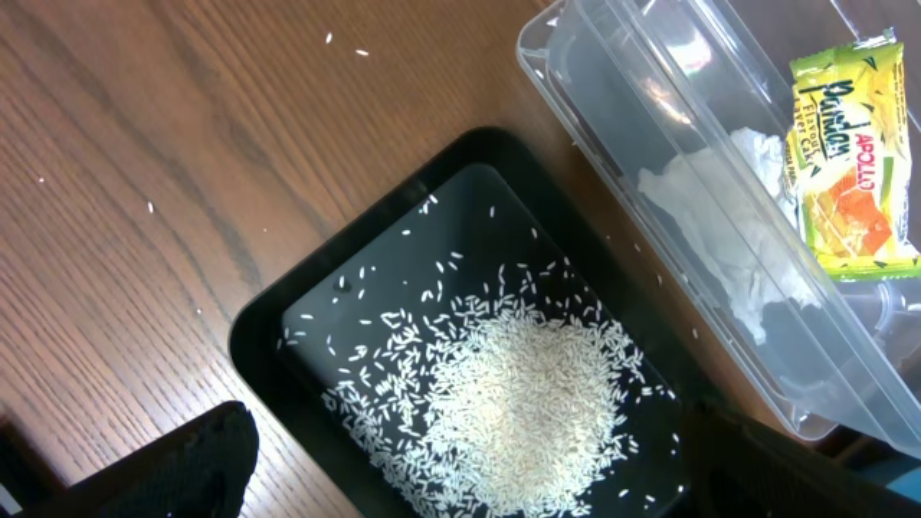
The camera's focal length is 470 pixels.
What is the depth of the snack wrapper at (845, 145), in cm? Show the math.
True size ≈ 13.0 cm
Edges: (838, 48), (856, 278)
Apparent size = √((856 - 838)² + (278 - 48)²) = 231 px
Depth = focal length × true size / apparent size = 470 × 13.0 / 231 = 26.5 cm
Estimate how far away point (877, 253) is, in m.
0.263
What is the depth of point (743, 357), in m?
0.303
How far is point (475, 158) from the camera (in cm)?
28.3
